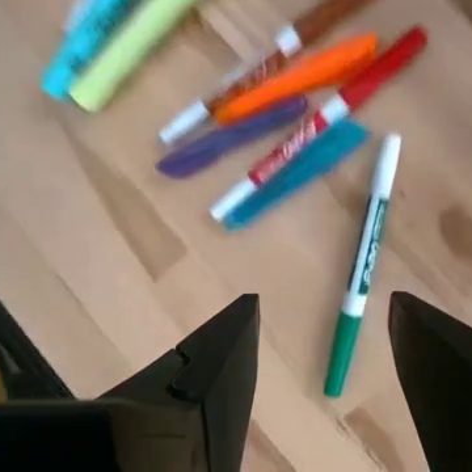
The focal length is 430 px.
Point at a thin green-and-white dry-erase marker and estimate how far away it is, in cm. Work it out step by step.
Position in the image: (354, 300)
Edges: (331, 396), (395, 134)
Size in pixels = √((395 - 331)² + (396 - 134)²) = 270 px
True size ≈ 13.7 cm
Distance = focal length · true size / size in pixels = 430 · 13.7 / 270 = 21.8 cm
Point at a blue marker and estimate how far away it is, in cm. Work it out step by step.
Position in the image: (95, 33)
Edges: (70, 30), (98, 51)
Size in pixels = √((98 - 70)² + (51 - 30)²) = 35 px
True size ≈ 2.0 cm
Distance = focal length · true size / size in pixels = 430 · 2.0 / 35 = 24.6 cm
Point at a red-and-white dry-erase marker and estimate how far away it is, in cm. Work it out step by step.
Position in the image: (357, 91)
Edges: (213, 217), (425, 31)
Size in pixels = √((425 - 213)² + (217 - 31)²) = 282 px
True size ≈ 13.6 cm
Distance = focal length · true size / size in pixels = 430 · 13.6 / 282 = 20.7 cm
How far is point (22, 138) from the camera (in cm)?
26.4
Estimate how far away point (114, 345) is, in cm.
26.7
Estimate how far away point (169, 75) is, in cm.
23.4
